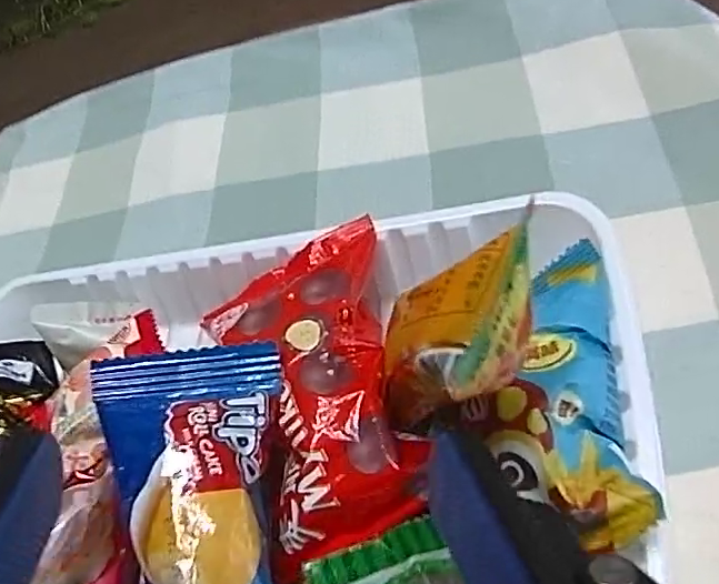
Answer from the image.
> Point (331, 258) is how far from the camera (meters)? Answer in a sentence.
It's 0.234 m away.
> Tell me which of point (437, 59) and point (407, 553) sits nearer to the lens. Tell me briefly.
Looks like point (407, 553).
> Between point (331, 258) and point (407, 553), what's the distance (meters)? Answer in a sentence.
I'd say 0.107 m.
